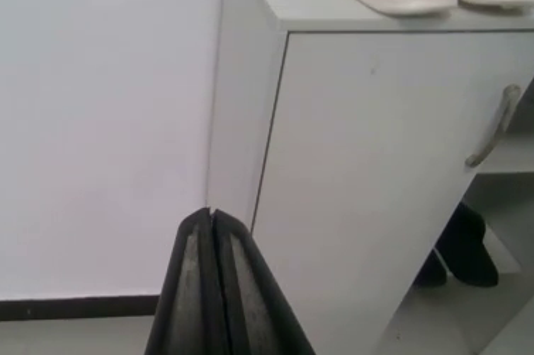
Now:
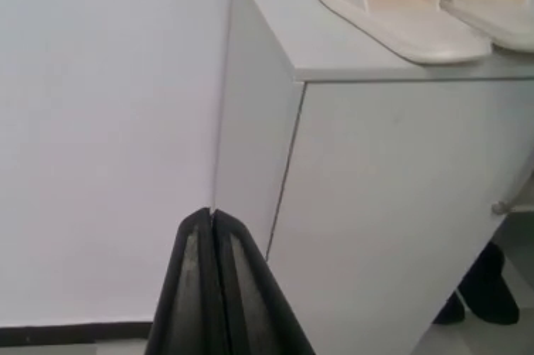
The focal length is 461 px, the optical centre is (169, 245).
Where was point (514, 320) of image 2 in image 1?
[494, 283]
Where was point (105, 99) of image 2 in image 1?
[104, 70]
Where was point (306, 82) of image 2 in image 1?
[289, 32]
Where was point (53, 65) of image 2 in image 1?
[55, 37]
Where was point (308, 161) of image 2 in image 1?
[292, 111]
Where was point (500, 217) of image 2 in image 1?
[473, 170]
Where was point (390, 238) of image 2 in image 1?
[371, 190]
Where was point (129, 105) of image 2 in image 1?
[127, 76]
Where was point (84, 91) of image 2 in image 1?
[84, 62]
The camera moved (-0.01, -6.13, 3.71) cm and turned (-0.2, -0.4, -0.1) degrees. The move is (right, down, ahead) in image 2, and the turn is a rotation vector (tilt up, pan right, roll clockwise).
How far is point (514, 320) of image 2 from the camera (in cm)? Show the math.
In image 1: (494, 283)
Lens distortion: too large to triangulate
Estimated depth ≈ 75.1 cm
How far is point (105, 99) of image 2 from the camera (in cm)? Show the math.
In image 1: (104, 70)
Lens distortion: small
Without the rotation = (104, 70) rotated by (0.2, 0.4, 0.1) degrees = (108, 68)
Disparity in y = 68 − 99 = -31 px
Pixels from centre = 68 − 245 = -177 px
Depth = (focal length × move down − pixels from centre × move ahead) ÷ disparity = (461 × (-6.13) − (-177) × 3.71) ÷ (-31) = (-2825.93 − (-656.67)) ÷ (-31) = -2169.26 ÷ (-31) = 70.0 cm
